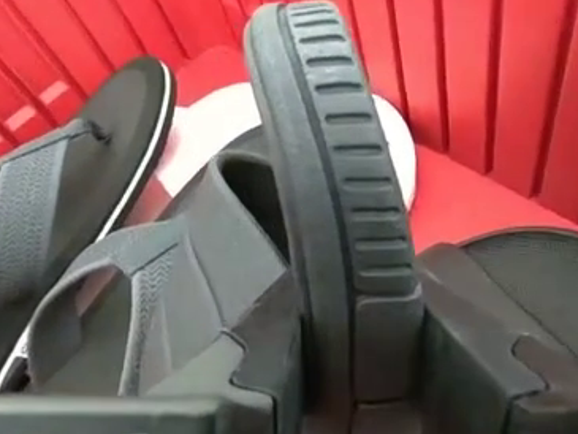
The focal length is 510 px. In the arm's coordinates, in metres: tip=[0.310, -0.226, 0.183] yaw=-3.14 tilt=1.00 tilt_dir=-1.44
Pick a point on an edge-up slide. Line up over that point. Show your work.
Edge-up slide: pixel (333, 200)
Spot straight below the gripper: (353, 289)
Gap right in the picture: about 0.002 m
Gap up in the picture: about -0.004 m
Picture right, in the arm's axes = (cos(yaw), sin(yaw)) = (cos(-3.14), sin(-3.14)) = (-1.000, -0.002)
Picture up, in the arm's axes = (-sin(yaw), cos(yaw)) = (0.002, -1.000)
Move = gap right * picture right + gap up * picture up = 0.002 * (-1.000, -0.002) + (-0.004) * (0.002, -1.000) = (-0.002, 0.004) m
New position = tip + move = (0.310, -0.226) + (-0.002, 0.004) = (0.308, -0.222) m
Distance to move = sqrt((-0.002)^2 + 0.004^2) = 0.004 m
Already lined up (within 0.02 m)? 0.004 < 0.02, so yes
